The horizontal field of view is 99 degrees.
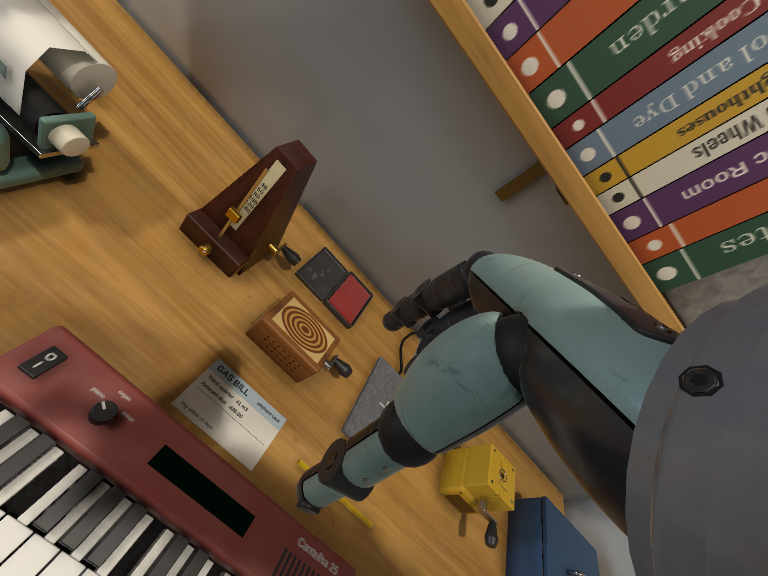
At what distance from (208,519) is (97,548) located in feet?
0.271

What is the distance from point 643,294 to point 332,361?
16.06 inches

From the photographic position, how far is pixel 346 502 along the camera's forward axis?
0.464 meters

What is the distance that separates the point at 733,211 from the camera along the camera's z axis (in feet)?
0.985

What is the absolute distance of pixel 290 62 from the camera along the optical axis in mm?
562

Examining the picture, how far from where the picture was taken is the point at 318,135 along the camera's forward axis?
614 mm

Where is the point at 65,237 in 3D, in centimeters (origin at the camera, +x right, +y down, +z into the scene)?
(-37.1, -5.9, 38.4)

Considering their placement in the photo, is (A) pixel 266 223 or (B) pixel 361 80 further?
(B) pixel 361 80

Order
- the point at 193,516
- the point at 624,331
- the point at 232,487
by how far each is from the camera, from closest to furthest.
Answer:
the point at 624,331 < the point at 193,516 < the point at 232,487

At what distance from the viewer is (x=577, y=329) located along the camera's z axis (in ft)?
0.206

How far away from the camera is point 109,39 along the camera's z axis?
54.9 cm

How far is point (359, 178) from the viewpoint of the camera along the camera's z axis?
631 millimetres

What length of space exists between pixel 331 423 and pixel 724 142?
0.551 meters

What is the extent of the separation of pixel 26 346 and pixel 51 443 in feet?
0.285

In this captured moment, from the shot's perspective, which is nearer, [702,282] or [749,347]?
[749,347]

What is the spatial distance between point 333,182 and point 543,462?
882 mm

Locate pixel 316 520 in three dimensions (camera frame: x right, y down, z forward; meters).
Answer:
(-0.089, 0.306, 0.434)

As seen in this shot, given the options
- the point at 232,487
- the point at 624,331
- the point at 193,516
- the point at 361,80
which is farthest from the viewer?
the point at 361,80

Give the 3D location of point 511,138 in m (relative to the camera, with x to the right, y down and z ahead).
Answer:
(0.197, -0.231, 0.509)

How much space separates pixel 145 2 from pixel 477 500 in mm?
1065

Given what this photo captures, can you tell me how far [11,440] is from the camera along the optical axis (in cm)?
26.4

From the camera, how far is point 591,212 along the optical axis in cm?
32.7

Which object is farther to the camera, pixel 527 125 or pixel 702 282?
pixel 702 282
